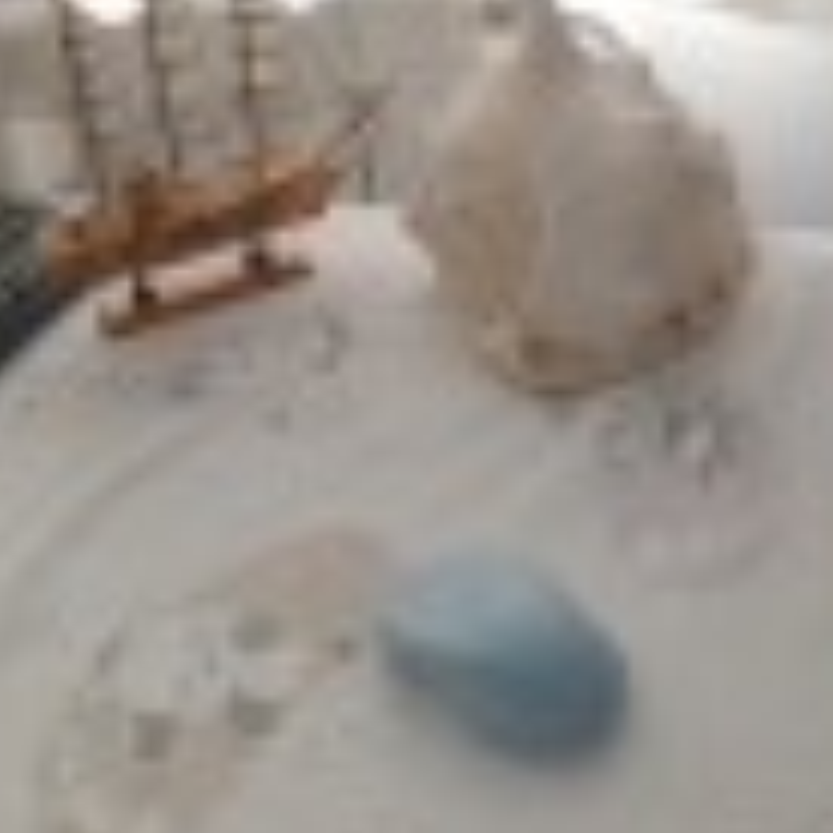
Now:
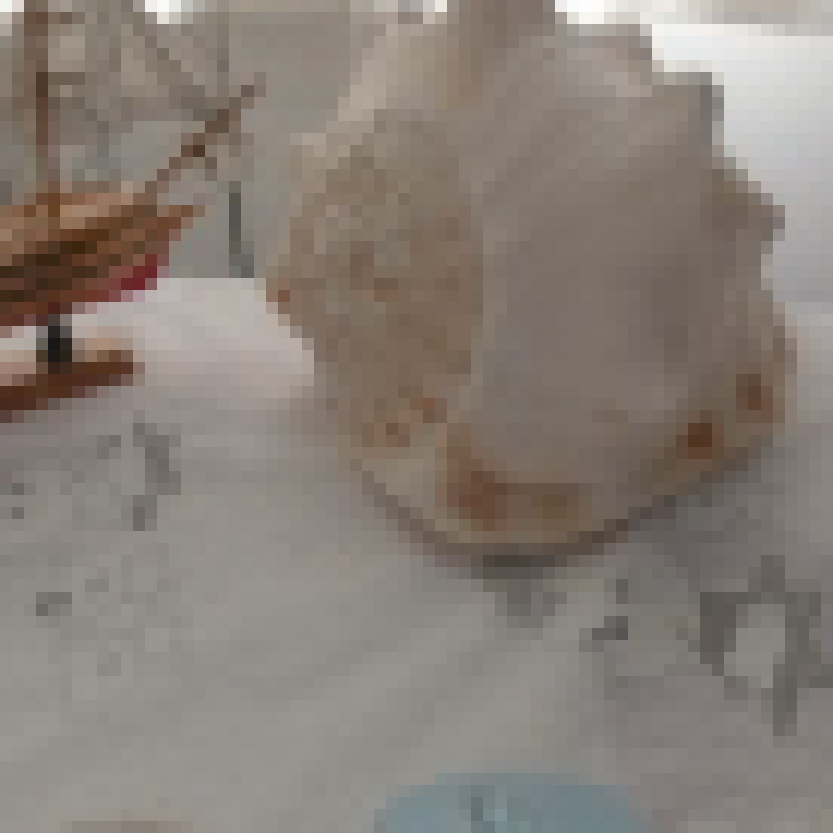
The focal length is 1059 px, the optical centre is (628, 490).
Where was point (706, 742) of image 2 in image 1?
[658, 493]
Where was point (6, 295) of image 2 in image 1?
[227, 227]
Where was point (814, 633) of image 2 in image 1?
[730, 438]
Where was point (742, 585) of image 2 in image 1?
[692, 408]
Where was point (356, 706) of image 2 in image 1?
[464, 469]
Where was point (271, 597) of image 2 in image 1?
[414, 412]
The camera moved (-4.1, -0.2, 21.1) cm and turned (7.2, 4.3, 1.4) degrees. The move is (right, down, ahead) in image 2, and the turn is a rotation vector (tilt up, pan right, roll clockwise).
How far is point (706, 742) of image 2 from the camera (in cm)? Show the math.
Match in image 1: (658, 493)
Lens distortion: small
With the camera's turn undone = (658, 493) rotated by (-7.2, -4.3, -1.4) degrees = (580, 627)
Disparity in x = 580 - 706 = -126 px
Pixels from centre = 580 - 628 = -48 px
Depth = (focal length × move right - pixels from centre × move ahead) / disparity = (1059 × (-4.1) - (-48) × 21.1) / (-126) = (-4341.9 - (-1012.8)) / (-126) = -3329.1 / (-126) = 26.4 cm
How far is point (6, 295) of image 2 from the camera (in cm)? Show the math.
Match in image 1: (227, 227)
Lens distortion: too large to triangulate
Depth ≈ 32.3 cm
